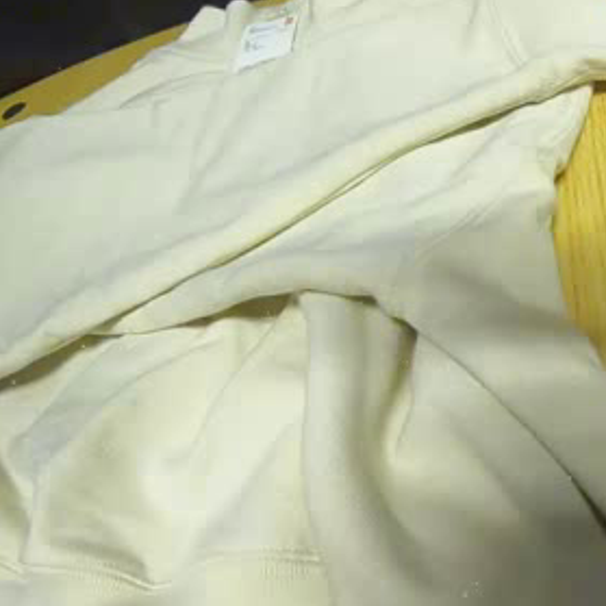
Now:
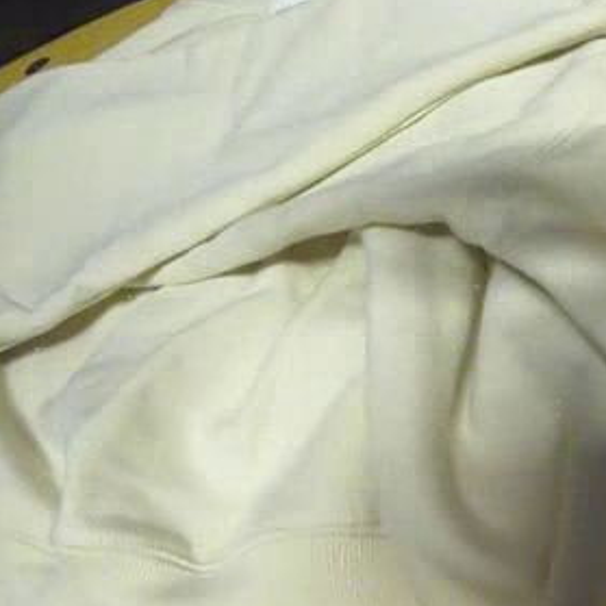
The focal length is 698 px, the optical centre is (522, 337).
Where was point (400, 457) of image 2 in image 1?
[332, 496]
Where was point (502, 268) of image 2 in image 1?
[420, 332]
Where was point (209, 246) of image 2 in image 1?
[165, 299]
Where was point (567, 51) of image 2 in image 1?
[496, 118]
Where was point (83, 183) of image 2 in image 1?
[55, 234]
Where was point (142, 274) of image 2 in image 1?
[105, 323]
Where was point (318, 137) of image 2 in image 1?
[266, 199]
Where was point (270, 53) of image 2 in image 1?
[229, 112]
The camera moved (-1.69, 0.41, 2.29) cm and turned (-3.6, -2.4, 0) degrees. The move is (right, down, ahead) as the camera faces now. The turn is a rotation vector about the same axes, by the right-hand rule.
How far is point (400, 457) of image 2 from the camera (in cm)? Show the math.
Same point in image 1: (332, 496)
Lens distortion: too large to triangulate
Estimated depth ≈ 16.4 cm
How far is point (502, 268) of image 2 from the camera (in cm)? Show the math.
Same point in image 1: (420, 332)
Lens distortion: too large to triangulate
Estimated depth ≈ 19.3 cm
